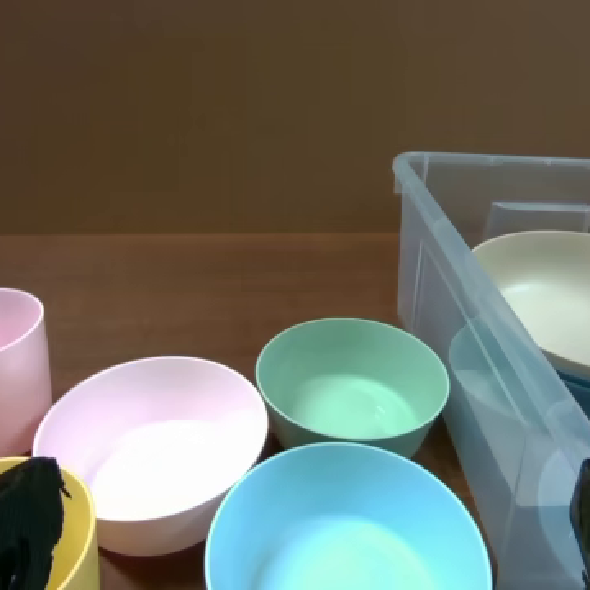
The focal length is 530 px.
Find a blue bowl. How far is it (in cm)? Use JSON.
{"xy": [340, 518], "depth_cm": 27.8}
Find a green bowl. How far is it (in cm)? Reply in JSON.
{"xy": [354, 385], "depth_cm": 38.2}
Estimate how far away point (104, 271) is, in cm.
51.9
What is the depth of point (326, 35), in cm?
52.1
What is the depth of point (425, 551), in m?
0.258
